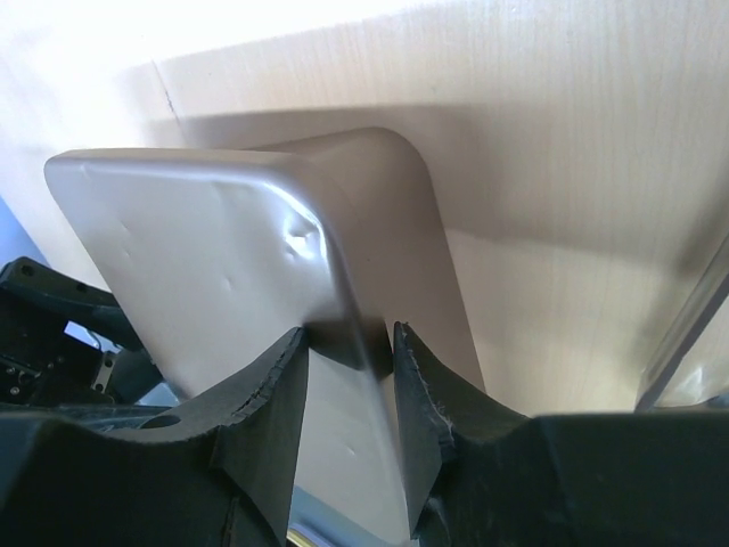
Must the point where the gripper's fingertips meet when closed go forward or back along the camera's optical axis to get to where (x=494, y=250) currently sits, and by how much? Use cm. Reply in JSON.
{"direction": "forward", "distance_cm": 2.0}

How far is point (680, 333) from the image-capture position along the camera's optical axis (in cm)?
14.1

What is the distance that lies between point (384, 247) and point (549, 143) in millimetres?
59

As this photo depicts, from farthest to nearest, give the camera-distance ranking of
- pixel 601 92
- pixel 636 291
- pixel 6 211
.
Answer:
1. pixel 6 211
2. pixel 636 291
3. pixel 601 92

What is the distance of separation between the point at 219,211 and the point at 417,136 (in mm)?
74

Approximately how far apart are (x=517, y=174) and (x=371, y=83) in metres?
0.060

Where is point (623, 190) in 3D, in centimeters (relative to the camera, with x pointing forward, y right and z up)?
(13.0, 7.5, 2.5)

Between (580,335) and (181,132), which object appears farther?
(181,132)

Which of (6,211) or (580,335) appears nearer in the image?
(580,335)

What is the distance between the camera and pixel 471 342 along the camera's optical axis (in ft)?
0.666

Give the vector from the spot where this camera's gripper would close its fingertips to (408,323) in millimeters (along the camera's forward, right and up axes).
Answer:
(6, 20, 3)

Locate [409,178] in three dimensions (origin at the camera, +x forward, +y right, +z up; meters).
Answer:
(0.155, 0.015, 0.034)

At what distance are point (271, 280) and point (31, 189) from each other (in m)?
0.495

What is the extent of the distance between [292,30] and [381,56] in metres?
0.040

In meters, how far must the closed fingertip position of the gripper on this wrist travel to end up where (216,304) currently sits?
0.061

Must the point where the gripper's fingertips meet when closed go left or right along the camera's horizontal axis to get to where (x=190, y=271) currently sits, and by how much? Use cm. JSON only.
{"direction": "left", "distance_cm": 6.3}

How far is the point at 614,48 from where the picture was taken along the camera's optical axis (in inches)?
4.38

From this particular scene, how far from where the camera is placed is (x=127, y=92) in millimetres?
258

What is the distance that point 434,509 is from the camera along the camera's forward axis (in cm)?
6.1

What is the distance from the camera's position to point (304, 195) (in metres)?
0.118

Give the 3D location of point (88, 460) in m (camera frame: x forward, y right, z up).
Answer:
(0.037, -0.023, -0.015)

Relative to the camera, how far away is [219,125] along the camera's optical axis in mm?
225

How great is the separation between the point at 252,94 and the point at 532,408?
19.2 cm

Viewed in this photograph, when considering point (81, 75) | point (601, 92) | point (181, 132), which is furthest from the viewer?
point (81, 75)

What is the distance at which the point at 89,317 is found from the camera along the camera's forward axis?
0.306 m

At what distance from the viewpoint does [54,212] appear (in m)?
0.487

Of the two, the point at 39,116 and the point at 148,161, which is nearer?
the point at 148,161
